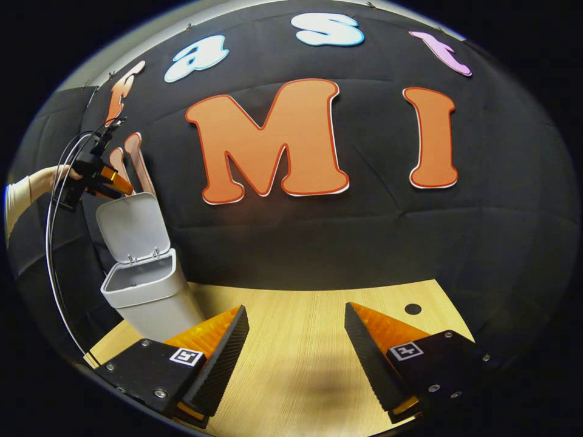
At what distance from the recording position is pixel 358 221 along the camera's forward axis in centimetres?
53.4

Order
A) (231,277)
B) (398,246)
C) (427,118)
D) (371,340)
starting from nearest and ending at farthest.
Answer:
1. (371,340)
2. (427,118)
3. (398,246)
4. (231,277)

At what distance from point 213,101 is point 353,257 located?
672 mm

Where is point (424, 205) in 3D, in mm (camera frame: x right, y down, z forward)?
(400, -48, 492)

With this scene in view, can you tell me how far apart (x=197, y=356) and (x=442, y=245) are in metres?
0.751

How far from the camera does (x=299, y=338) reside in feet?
1.528

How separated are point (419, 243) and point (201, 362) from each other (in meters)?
0.672

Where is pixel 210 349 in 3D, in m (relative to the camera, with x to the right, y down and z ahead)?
(-0.046, 0.083, 0.079)

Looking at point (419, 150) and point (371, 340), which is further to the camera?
point (419, 150)

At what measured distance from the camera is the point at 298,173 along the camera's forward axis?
1.594ft

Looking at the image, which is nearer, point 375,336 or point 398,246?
point 375,336

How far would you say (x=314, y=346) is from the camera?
433 mm

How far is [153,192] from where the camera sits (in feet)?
1.777

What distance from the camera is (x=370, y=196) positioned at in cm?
50.1

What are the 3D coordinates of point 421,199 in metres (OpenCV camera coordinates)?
(0.383, -0.068, 0.486)

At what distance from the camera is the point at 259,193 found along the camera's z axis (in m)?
0.522

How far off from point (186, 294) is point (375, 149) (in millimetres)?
643

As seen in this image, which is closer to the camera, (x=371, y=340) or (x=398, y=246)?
(x=371, y=340)

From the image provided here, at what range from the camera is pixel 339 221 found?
0.541m

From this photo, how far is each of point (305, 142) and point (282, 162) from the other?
0.082 metres

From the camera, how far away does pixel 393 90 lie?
36.3 centimetres

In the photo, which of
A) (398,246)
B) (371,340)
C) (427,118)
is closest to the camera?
(371,340)

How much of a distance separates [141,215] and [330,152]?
570mm
